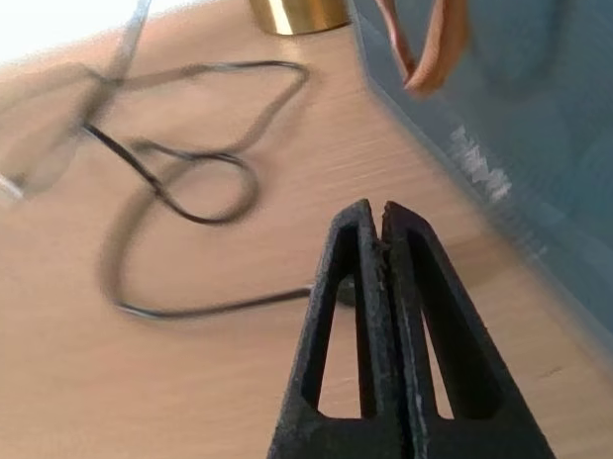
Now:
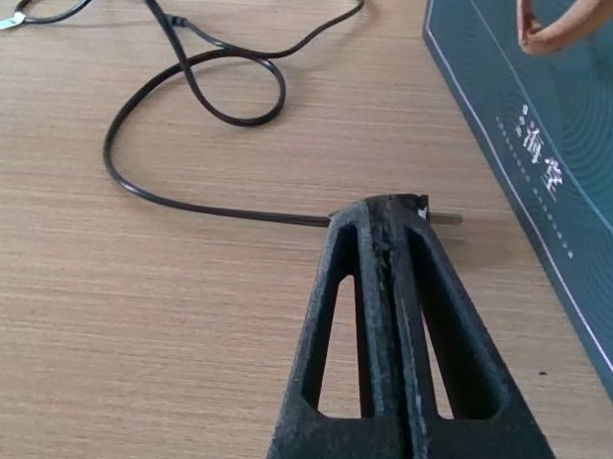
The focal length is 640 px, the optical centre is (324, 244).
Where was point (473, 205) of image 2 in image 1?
[451, 229]
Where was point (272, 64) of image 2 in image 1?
[236, 157]
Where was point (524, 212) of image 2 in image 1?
[495, 222]
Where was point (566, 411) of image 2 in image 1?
[582, 402]
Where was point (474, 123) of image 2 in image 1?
[429, 153]
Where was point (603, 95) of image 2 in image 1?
[508, 107]
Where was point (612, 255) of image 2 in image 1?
[571, 246]
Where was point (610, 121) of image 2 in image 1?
[521, 128]
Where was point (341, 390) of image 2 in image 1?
hidden
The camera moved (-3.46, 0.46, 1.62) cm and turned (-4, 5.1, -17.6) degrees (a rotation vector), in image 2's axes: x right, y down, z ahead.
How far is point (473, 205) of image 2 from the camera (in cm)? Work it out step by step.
Same point in image 1: (451, 229)
Lens distortion: small
Without the rotation = (451, 229) rotated by (4, -5.1, 17.6) degrees = (399, 215)
Disparity in x = 399 - 473 = -74 px
Pixels from centre = 399 - 324 = 75 px
Depth = (focal length * move right - pixels from centre * move ahead) / disparity = (640 * (-3.46) - 75 * 1.62) / (-74) = (-2214.4 - 121.5) / (-74) = -2335.9 / (-74) = 31.6 cm
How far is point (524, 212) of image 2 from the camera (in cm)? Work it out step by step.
Same point in image 1: (495, 222)
Lens distortion: small
Without the rotation = (495, 222) rotated by (4, -5.1, 17.6) degrees = (442, 222)
Disparity in x = 442 - 524 = -82 px
Pixels from centre = 442 - 324 = 118 px
Depth = (focal length * move right - pixels from centre * move ahead) / disparity = (640 * (-3.46) - 118 * 1.62) / (-82) = (-2214.4 - 191.16) / (-82) = -2405.56 / (-82) = 29.3 cm
